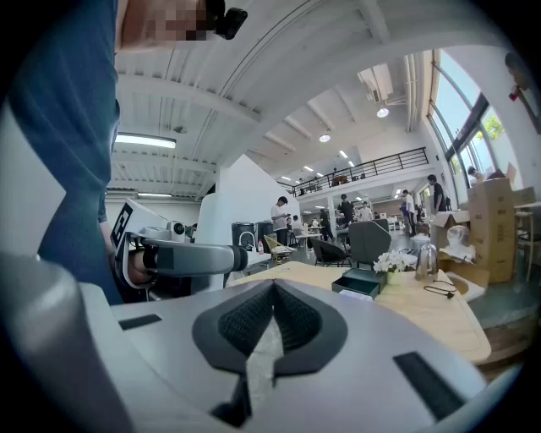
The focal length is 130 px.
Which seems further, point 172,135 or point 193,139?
point 193,139

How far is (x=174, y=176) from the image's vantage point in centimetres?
317.2

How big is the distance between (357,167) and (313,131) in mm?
2568

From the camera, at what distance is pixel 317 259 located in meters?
1.61

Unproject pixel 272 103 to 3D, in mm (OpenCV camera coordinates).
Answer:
(-1, -1575, 1450)

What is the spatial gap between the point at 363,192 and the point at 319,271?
5628 mm

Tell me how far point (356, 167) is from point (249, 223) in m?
5.36

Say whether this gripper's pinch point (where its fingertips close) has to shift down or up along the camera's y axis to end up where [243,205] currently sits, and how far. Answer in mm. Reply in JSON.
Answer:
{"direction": "up", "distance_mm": 327}

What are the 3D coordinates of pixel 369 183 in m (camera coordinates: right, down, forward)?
(4.096, -1.351, 4.549)

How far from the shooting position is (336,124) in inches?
176.54

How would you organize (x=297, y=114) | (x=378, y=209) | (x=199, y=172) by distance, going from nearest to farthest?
(x=199, y=172) → (x=297, y=114) → (x=378, y=209)

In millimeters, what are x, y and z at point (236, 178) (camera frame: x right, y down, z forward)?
(-969, -987, 3255)

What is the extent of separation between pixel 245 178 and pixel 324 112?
3915 mm

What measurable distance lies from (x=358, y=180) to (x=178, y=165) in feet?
21.08

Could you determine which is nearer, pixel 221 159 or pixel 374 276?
pixel 374 276

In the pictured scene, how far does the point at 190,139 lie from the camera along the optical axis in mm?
1948

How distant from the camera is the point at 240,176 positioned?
3.40 meters

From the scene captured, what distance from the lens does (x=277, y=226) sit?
3247mm

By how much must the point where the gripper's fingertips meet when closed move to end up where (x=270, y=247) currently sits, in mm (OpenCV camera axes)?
(-35, 450, 1896)

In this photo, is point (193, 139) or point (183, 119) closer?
point (183, 119)

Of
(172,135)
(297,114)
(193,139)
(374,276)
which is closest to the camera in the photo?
(374,276)

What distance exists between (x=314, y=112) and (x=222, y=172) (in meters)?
3.98

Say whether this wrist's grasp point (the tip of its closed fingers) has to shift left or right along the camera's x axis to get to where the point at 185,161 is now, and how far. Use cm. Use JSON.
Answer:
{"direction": "left", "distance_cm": 207.4}

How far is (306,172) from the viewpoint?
21.906 feet

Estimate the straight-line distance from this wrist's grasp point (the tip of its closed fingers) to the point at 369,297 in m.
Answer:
0.65

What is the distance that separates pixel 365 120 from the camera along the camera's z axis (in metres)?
3.89

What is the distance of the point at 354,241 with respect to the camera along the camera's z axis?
3.815ft
